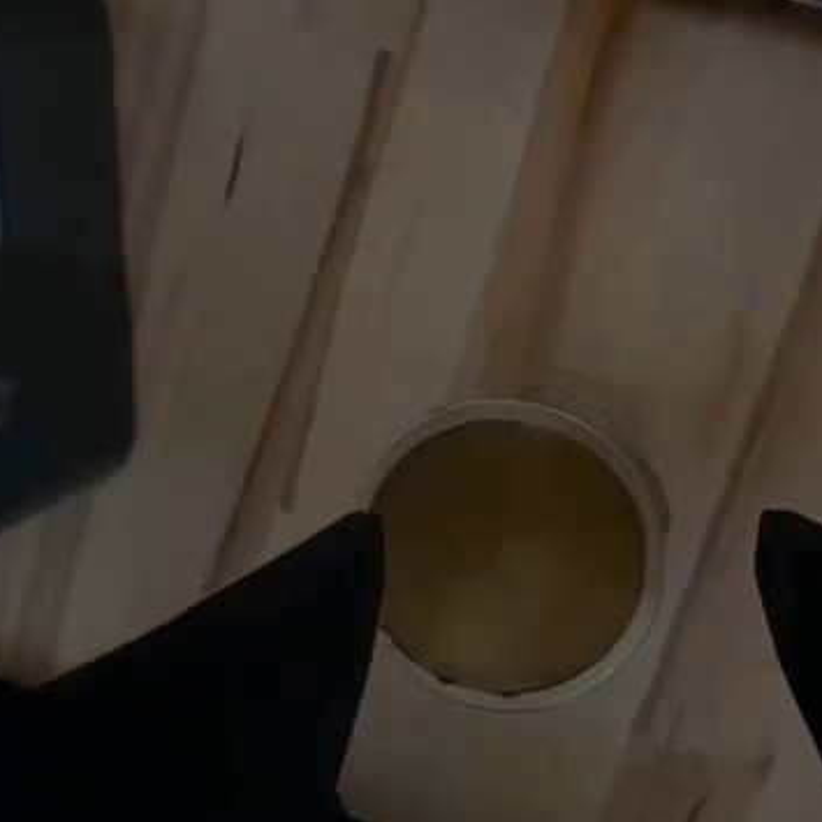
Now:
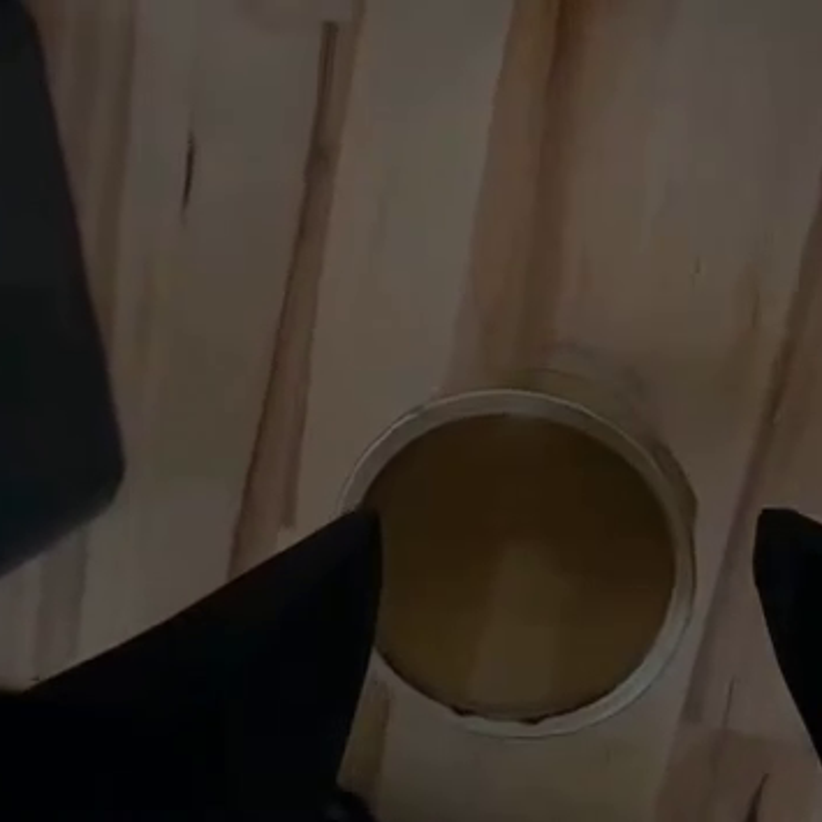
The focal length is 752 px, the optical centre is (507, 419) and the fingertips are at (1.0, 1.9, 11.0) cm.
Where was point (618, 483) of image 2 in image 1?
[606, 487]
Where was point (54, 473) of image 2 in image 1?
[69, 434]
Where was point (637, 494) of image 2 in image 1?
[622, 505]
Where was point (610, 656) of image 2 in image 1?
[583, 643]
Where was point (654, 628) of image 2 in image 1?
[624, 622]
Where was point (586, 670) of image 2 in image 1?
[561, 653]
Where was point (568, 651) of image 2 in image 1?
[546, 637]
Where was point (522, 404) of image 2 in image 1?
[530, 414]
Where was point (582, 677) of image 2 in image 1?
[556, 659]
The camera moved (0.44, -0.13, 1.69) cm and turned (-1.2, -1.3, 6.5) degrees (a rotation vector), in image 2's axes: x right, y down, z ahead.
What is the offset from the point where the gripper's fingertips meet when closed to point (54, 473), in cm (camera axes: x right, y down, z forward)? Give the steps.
Same point in image 1: (69, 434)
Lens distortion: small
Corrected for the turn = (69, 434) rotated by (1.2, 1.3, -6.5) degrees = (95, 466)
Disparity in x = 95 - 54 = 41 px
Pixels from centre = 95 - 507 = -412 px
Depth = (focal length * move right - pixels from centre * move ahead) / disparity = (752 * 0.44 - (-412) * 1.69) / 41 = (330.88 - (-696.28)) / 41 = 1027.16 / 41 = 25.1 cm
Right of the camera ~ -15.3 cm
Down from the camera ~ 1.8 cm
From the fingertips = (right, down, depth) - fingertips = (-15.3, 1.8, 25.1) - (1.0, 1.9, 11.0) = (-16.3, -0.1, 14.1) cm
Would closing now pinch that exact spot? no
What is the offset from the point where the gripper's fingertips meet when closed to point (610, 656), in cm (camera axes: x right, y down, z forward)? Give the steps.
Same point in image 1: (583, 643)
Lens distortion: small
Corrected for the turn = (583, 643) rotated by (1.2, 1.3, -6.5) degrees = (624, 616)
Disparity in y = 616 - 656 = -40 px
Pixels from centre = 616 - 419 = 197 px
Depth = (focal length * move down - pixels from centre * move ahead) / disparity = (752 * (-0.13) - 197 * 1.69) / (-40) = (-97.76 - 332.93) / (-40) = -430.69 / (-40) = 10.8 cm
Right of the camera = (x - centre x) * depth / focal length = (610 - 507) * 10.8 / 752 = 1.5 cm
Down from the camera = (y - centre y) * depth / focal length = (656 - 419) * 10.8 / 752 = 3.4 cm
From the fingertips = (right, down, depth) - fingertips = (1.5, 3.4, 10.8) - (1.0, 1.9, 11.0) = (0.5, 1.5, -0.2) cm
Would closing now pinch that exact spot? maybe
